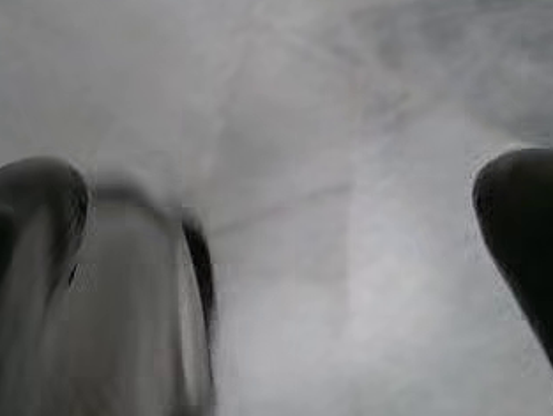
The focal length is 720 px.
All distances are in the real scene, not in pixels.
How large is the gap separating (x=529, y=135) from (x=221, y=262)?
285 mm

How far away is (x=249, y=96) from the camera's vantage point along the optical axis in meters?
0.62

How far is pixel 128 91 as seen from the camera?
608mm

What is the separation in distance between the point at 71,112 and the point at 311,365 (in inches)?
11.94

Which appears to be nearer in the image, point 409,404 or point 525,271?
point 525,271

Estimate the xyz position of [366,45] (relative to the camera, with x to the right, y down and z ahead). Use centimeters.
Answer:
(7.8, -14.1, 62.5)

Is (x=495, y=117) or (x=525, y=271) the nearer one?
(x=525, y=271)

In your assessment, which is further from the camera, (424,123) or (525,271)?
(424,123)

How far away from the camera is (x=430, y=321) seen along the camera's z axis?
640 millimetres

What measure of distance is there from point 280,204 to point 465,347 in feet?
0.66

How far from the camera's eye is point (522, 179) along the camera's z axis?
0.324 feet

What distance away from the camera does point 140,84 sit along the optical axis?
609mm

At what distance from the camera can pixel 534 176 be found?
9.7 centimetres

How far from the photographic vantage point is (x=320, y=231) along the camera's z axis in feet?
2.06

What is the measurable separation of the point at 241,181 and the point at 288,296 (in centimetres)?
10.8

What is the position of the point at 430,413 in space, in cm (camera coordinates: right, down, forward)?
(13.1, 17.6, 64.6)

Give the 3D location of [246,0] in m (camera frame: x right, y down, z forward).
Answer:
(-0.025, -0.180, 0.613)

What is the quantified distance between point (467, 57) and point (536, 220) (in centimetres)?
57.2

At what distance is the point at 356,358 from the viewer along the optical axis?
2.093ft

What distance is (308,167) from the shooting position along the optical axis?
0.62 meters
